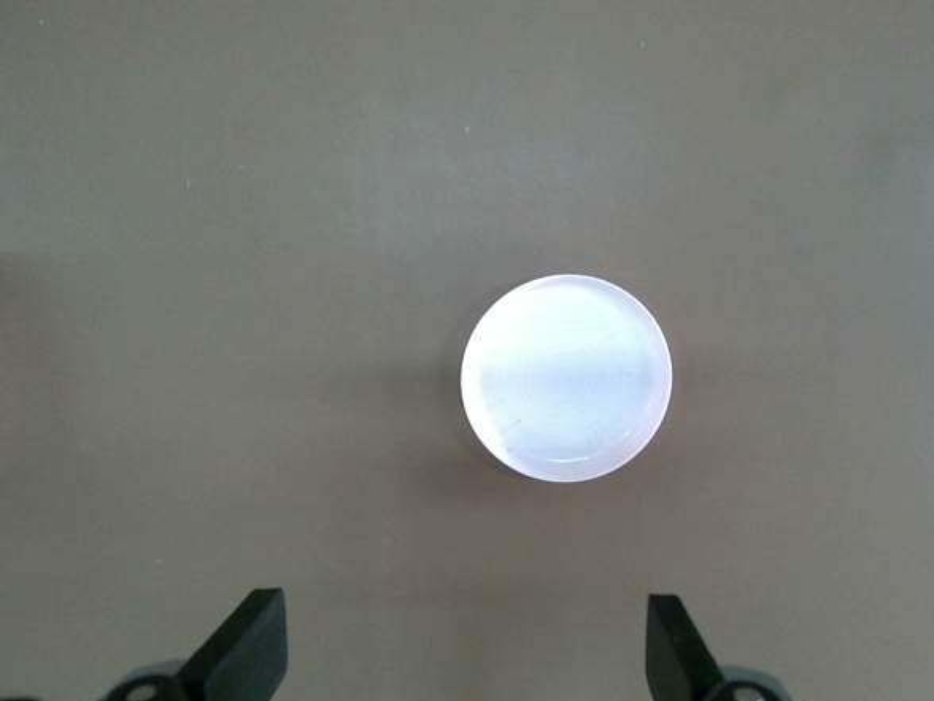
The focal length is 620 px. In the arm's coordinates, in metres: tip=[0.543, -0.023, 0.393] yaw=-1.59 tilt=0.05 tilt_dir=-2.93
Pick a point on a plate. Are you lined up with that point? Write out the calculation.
Plate: pixel (566, 358)
Spot straight below the gripper: (490, 379)
Error right in the picture ≈ 0.068 m
Error up in the picture ≈ 0.018 m
Picture right, in the arm's axes = (cos(yaw), sin(yaw)) = (cos(-1.59), sin(-1.59)) = (-0.019, -1.000)
Picture up, in the arm's axes = (-sin(yaw), cos(yaw)) = (1.000, -0.019)
Move = error right · picture right + error up · picture up = 0.068 · (-0.019, -1.000) + 0.018 · (1.000, -0.019) = (0.017, -0.068) m
New position = tip + move = (0.543, -0.023) + (0.017, -0.068) = (0.560, -0.091) m
Length of the move = √(0.017² + (-0.068)²) = 0.070 m
Lined up (within 0.02 m)? 0.070 ≥ 0.02, so no
